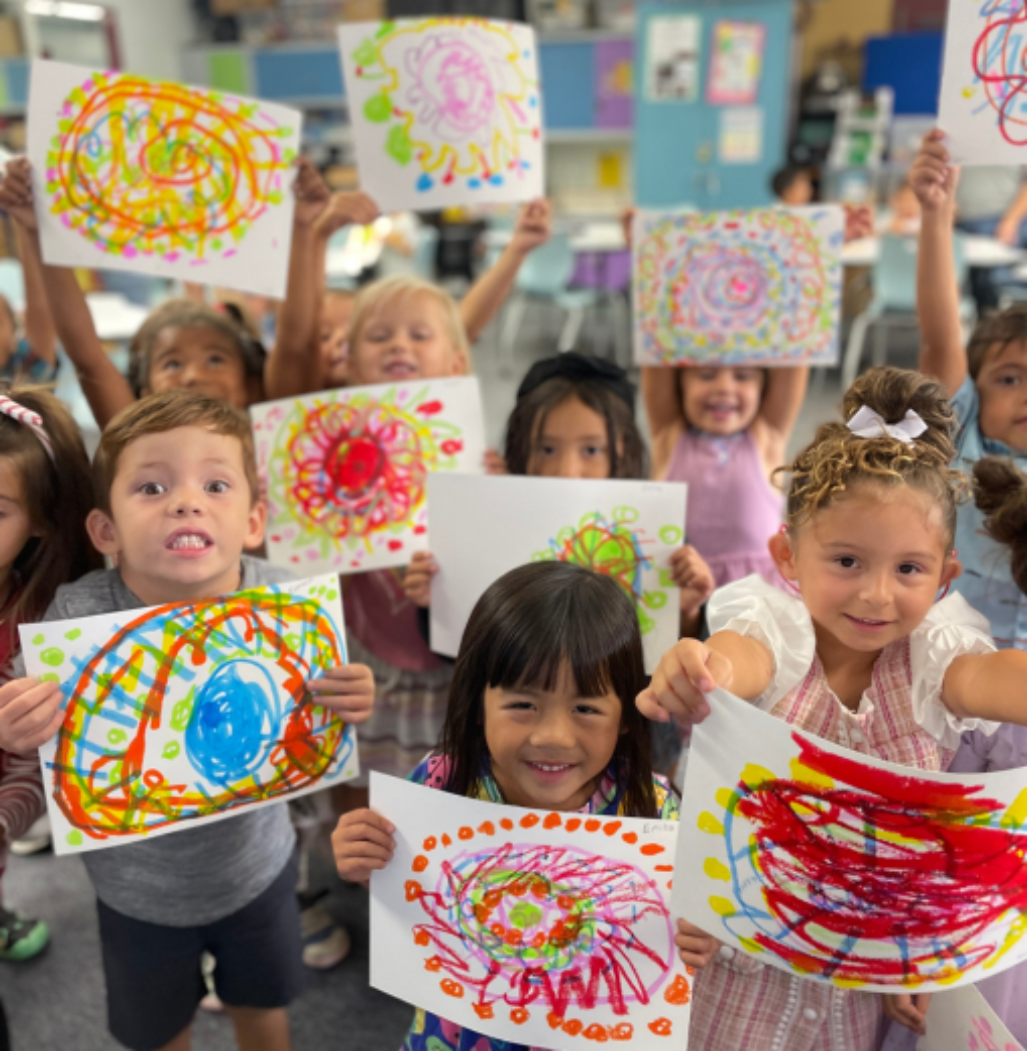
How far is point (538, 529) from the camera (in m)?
1.26
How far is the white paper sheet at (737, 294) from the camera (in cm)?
158.1
